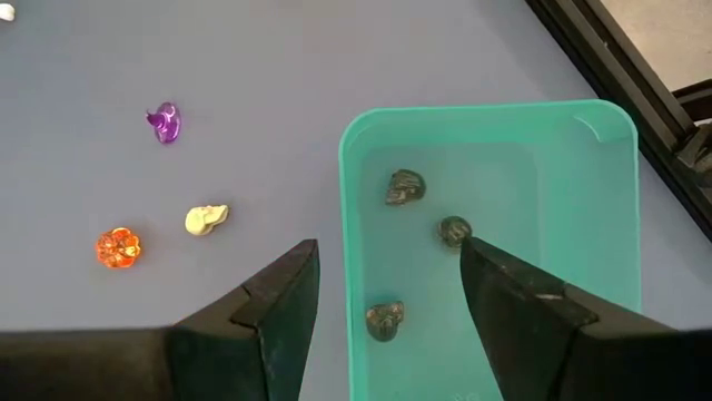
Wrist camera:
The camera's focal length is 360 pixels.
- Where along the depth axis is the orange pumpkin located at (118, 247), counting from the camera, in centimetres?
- approximately 21.1cm
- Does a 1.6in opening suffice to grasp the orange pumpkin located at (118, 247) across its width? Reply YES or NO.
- YES
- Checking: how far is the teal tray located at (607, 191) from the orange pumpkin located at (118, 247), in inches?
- approximately 10.2in
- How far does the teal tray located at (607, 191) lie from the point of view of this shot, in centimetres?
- approximately 16.0cm
